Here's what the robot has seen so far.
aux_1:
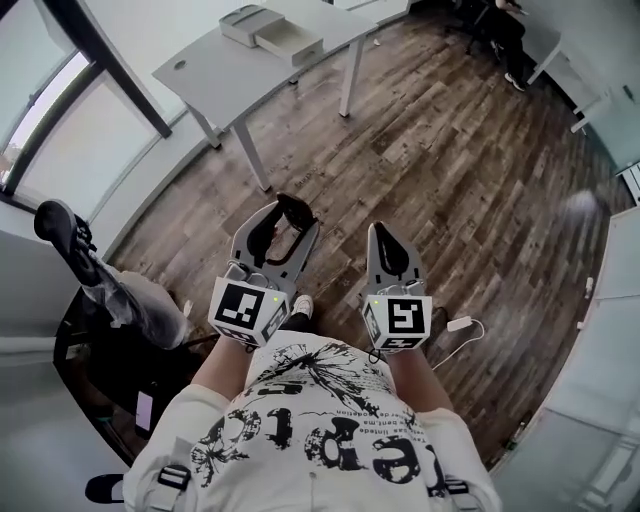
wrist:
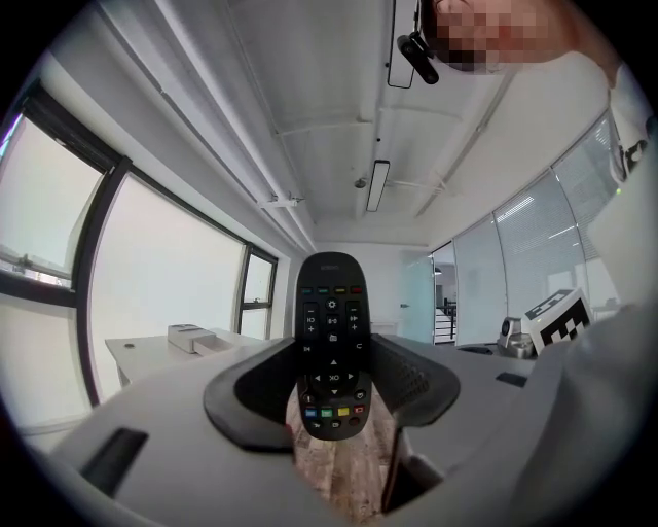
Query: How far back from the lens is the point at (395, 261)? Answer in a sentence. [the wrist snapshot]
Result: The distance from the camera to the point at (395, 261) is 3.56 meters.
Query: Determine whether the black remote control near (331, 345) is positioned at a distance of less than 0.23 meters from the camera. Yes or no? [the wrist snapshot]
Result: Yes
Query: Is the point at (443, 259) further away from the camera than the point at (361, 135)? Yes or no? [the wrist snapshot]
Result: Yes
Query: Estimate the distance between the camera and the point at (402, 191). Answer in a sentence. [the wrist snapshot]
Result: The point at (402, 191) appears at a camera distance of 2.96 meters.
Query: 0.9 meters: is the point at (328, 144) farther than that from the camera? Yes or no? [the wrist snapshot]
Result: Yes
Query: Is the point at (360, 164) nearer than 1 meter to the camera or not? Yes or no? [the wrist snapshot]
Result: No
